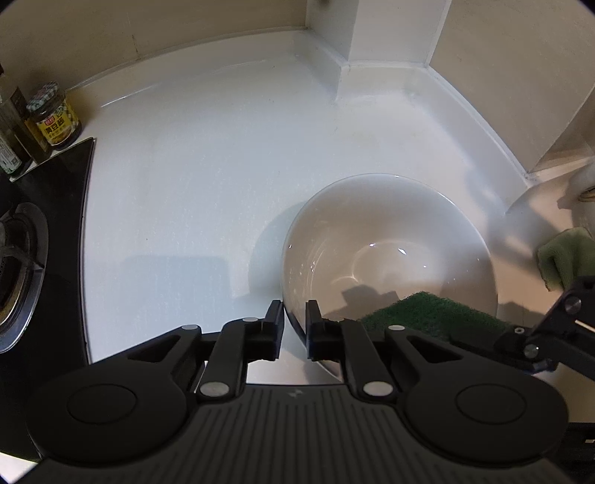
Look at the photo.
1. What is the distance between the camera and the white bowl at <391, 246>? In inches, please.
8.6 inches
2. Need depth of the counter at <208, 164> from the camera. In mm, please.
282 millimetres
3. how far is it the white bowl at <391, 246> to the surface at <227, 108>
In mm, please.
263 millimetres
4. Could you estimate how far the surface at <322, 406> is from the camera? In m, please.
0.057 metres
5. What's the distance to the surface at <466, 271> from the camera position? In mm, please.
187 millimetres
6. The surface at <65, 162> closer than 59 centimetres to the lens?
yes
